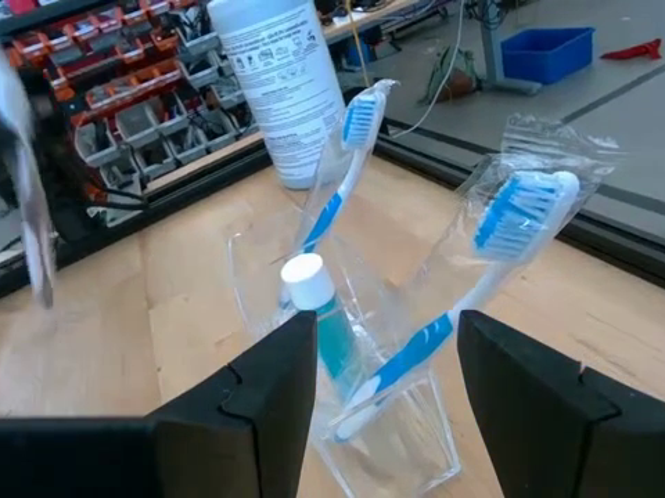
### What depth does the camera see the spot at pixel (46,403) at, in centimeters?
35.6 cm from the camera.

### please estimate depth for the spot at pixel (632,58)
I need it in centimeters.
Close to 260.5 cm.

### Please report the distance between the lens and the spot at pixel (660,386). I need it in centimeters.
The camera is 20.8 cm from the spot at pixel (660,386).

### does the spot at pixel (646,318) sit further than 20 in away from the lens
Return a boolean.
false

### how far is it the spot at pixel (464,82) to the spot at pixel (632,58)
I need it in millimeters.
It comes to 975 mm.

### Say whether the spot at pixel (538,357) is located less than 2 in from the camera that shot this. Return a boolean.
false

